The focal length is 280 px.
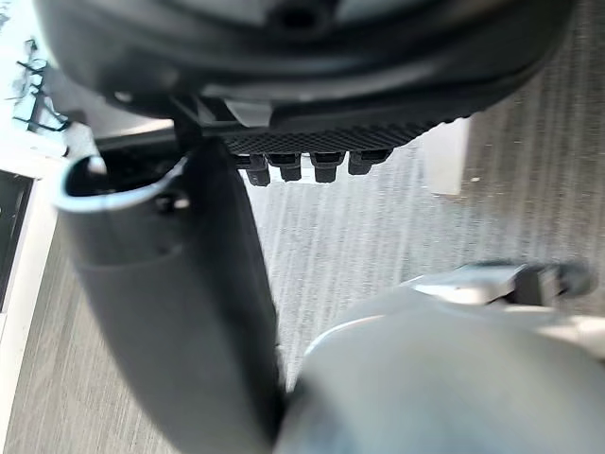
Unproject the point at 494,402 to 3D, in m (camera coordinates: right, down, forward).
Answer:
(0.061, 0.055, 0.091)

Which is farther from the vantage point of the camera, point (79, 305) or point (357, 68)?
point (79, 305)

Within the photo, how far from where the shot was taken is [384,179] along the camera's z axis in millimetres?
671

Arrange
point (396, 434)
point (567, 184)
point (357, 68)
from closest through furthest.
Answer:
point (357, 68), point (396, 434), point (567, 184)

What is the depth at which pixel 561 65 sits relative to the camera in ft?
1.75

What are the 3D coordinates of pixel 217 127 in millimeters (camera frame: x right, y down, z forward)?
(-19, -23, 63)

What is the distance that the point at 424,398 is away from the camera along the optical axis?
0.265 ft

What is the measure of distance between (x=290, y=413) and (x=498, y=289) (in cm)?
22.0

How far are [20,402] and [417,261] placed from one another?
1735 millimetres

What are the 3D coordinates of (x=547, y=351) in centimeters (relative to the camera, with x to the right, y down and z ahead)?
(9.2, 4.5, 10.6)

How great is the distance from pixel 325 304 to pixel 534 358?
0.60m

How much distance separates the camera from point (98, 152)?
5.3 centimetres

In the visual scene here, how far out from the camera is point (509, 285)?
0.25 meters

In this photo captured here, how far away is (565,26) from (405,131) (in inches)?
1.32

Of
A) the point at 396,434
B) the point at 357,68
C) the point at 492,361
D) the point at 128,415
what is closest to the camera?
the point at 357,68

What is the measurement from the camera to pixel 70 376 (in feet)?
3.55

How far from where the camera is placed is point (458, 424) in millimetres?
83

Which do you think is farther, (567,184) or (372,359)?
(567,184)

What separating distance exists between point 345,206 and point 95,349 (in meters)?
1.06

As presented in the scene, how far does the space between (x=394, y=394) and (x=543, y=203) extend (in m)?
0.61

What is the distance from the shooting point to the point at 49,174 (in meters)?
1.25

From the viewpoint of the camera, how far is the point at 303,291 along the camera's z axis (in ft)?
2.38
